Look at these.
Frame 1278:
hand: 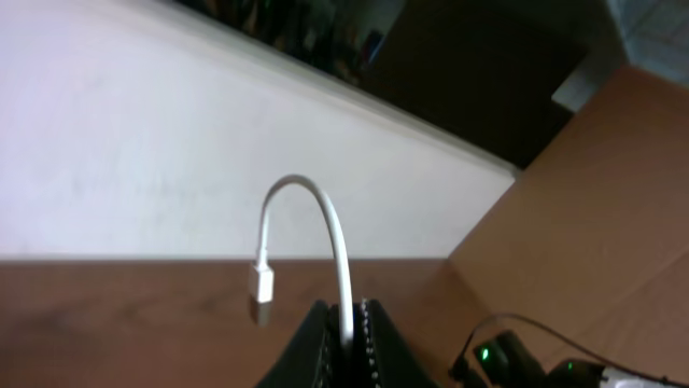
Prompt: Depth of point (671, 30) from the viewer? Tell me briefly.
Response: About 960 millimeters.

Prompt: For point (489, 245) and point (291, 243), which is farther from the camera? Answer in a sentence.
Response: Point (489, 245) lies farther out.

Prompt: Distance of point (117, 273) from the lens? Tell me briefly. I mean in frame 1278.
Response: 524 millimeters.

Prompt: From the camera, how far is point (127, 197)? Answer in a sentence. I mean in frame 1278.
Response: Point (127, 197) sits about 486 millimeters away.

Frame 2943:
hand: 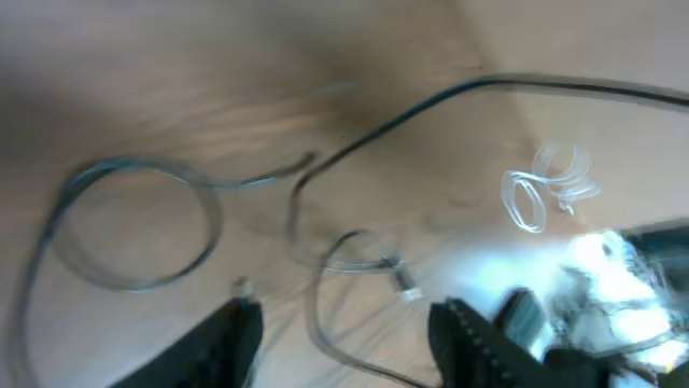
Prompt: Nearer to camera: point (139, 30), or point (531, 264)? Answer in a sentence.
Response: That's point (139, 30).

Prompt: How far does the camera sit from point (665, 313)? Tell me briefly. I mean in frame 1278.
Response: About 819 millimeters from the camera.

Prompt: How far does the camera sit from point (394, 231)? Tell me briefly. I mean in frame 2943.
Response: Maybe 485 millimeters.

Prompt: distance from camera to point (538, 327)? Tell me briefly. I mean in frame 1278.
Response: Roughly 1010 millimeters.

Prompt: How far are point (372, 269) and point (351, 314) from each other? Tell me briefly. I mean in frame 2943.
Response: Roughly 63 millimeters.

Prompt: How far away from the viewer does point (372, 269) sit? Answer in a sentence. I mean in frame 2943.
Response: It's roughly 444 millimeters from the lens.

